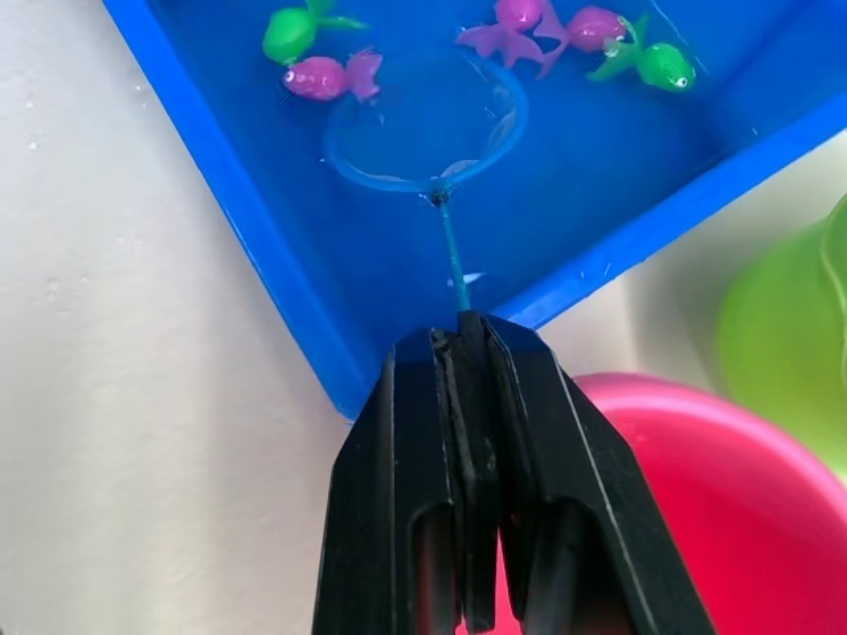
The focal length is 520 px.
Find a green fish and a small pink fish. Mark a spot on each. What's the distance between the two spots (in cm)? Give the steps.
Green fish: pixel (293, 29), depth: about 19.2 cm
Small pink fish: pixel (315, 78), depth: about 19.2 cm
Difference across the image: about 2.0 cm
Depth difference = 19.2 - 19.2 = 0.0 cm
Total distance = sqrt(difference across the image^2 + depth difference^2) = sqrt(2.0^2 + 0.0^2) = 2.0 cm
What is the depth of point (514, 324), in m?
0.083
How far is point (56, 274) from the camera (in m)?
0.212
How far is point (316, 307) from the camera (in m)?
0.117
